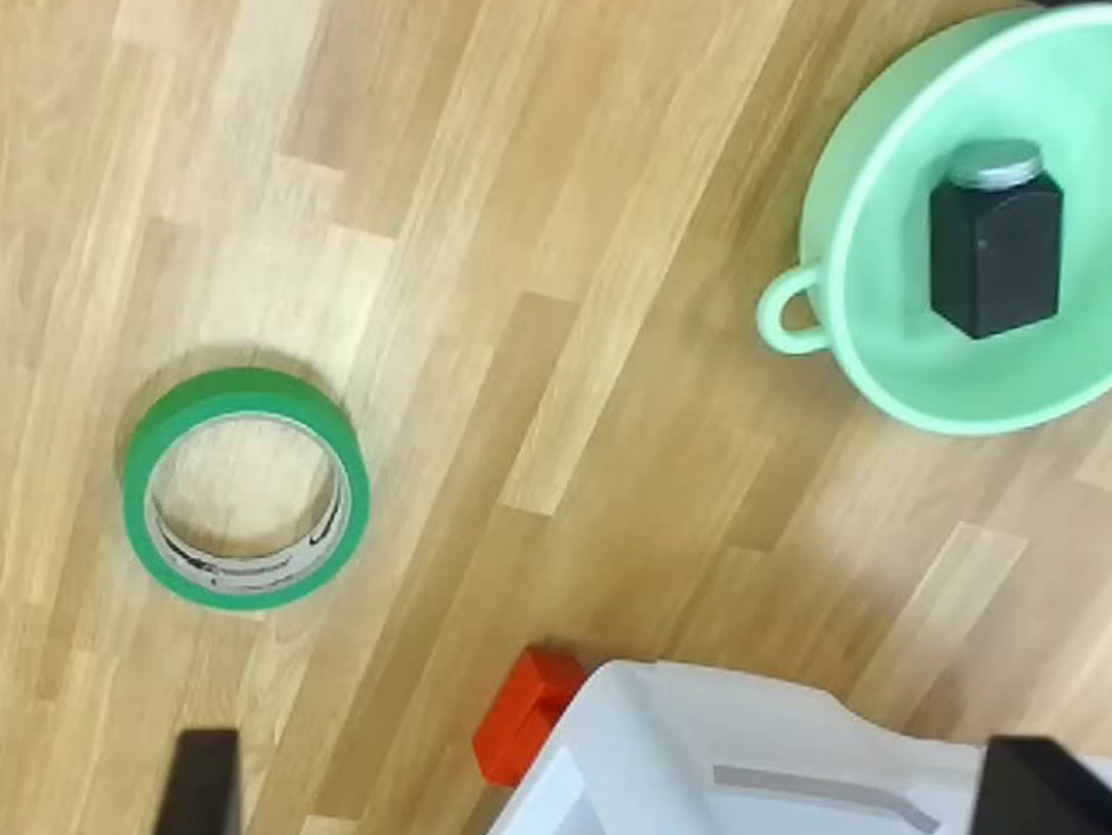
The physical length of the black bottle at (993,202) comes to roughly 0.072 m.
